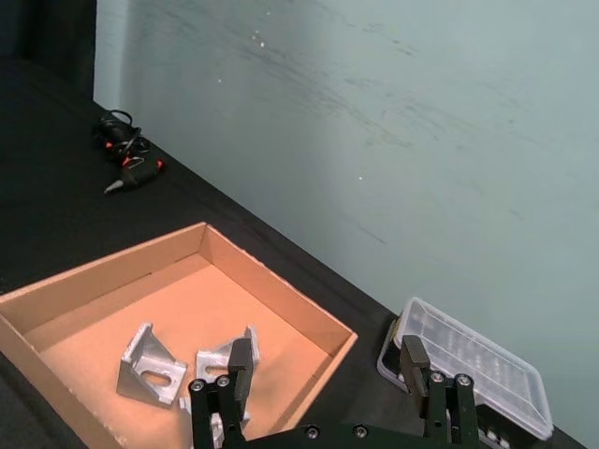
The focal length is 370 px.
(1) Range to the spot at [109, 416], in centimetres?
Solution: 24.2
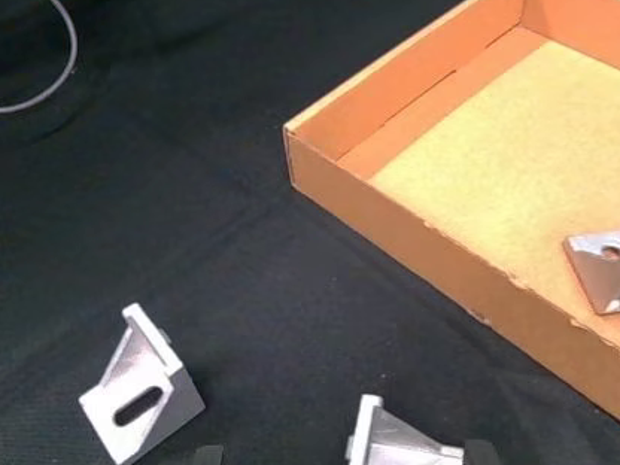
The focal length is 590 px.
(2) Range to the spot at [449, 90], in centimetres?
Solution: 34.9
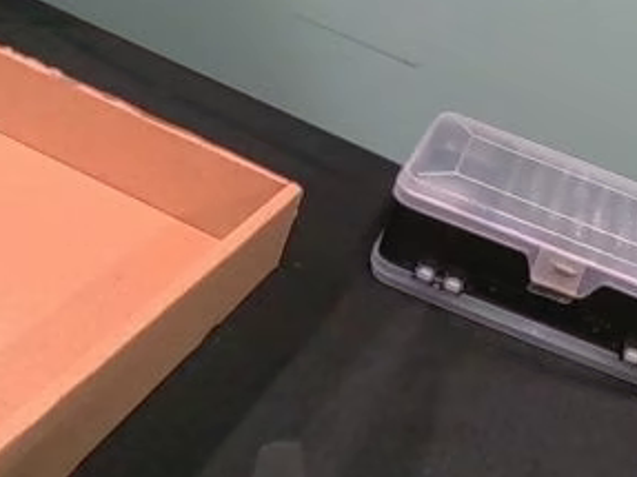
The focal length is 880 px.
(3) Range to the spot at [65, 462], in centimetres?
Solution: 25.7
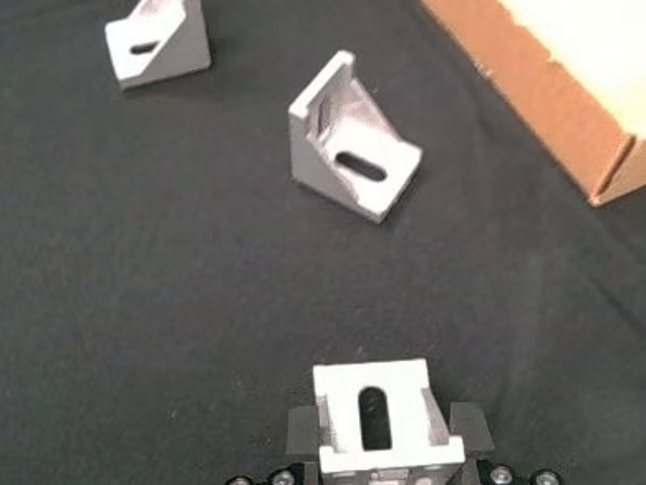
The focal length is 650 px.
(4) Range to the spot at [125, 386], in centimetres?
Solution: 21.4
